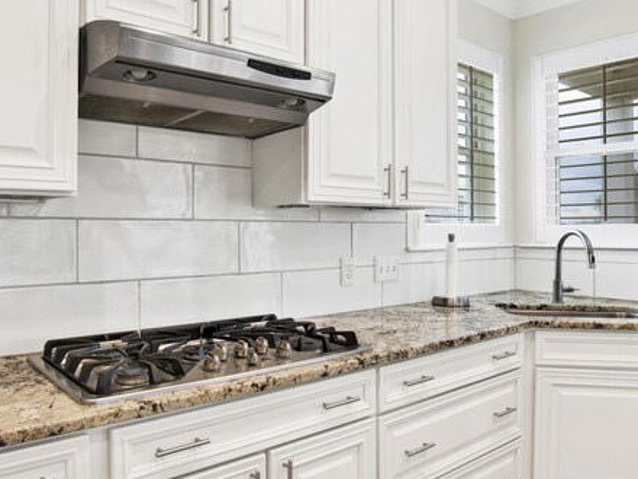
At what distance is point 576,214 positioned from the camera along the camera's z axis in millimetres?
3320

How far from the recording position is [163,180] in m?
1.92

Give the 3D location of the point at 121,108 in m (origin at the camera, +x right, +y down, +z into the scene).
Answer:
(-0.59, -0.39, 1.65)

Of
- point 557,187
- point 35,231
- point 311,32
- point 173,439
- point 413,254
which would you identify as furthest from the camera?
point 557,187

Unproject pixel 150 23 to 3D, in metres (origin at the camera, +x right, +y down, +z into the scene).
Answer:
(-0.47, -0.60, 1.55)

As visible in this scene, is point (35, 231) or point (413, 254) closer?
point (35, 231)

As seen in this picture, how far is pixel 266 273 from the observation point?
2.21 metres

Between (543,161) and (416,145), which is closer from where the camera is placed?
(416,145)

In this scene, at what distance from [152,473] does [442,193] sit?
1685 millimetres

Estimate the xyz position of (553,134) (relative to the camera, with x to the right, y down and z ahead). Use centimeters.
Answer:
(137, -62, 339)

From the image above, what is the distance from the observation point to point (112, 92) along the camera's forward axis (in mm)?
1499

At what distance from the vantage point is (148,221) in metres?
1.89

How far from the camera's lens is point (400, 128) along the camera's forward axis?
7.47ft

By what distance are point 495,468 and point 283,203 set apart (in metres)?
1.32

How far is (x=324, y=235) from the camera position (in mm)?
2420

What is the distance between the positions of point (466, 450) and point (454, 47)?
1668 mm

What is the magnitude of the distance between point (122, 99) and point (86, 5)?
0.83 feet

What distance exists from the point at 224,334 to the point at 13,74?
0.95 m

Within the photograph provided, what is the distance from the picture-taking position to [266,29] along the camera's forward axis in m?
1.82

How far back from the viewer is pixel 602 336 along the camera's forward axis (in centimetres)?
240

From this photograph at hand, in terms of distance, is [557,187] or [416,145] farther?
[557,187]

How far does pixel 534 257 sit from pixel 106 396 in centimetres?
286

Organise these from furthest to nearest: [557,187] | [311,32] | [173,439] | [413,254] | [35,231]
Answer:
[557,187] > [413,254] > [311,32] > [35,231] > [173,439]
